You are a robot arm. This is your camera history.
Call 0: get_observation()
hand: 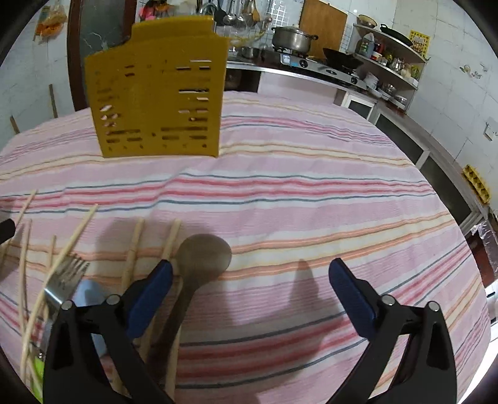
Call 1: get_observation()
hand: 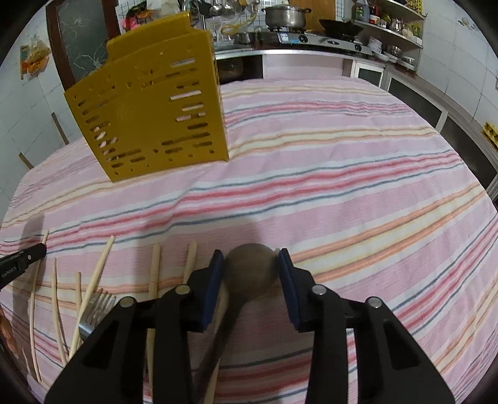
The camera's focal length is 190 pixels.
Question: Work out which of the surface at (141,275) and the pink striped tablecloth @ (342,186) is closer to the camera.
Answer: The surface at (141,275).

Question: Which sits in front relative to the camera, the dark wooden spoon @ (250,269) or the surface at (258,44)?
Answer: The dark wooden spoon @ (250,269).

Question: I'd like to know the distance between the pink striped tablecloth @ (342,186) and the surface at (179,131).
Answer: Around 15.6 cm.

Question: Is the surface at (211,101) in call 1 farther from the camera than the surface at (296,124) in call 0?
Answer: No.

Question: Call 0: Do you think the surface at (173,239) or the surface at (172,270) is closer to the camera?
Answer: The surface at (172,270).

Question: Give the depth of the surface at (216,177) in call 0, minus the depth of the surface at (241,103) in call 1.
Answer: -8.2 cm.

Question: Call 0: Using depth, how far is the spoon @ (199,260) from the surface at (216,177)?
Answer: Around 8.4 cm.

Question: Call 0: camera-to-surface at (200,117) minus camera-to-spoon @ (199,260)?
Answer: Around 5.0 cm.

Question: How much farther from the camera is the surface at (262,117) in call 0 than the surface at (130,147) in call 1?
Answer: 12.1 cm.

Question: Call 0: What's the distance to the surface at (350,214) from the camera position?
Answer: Around 17.3 cm.

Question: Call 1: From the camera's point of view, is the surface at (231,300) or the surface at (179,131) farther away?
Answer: The surface at (179,131).

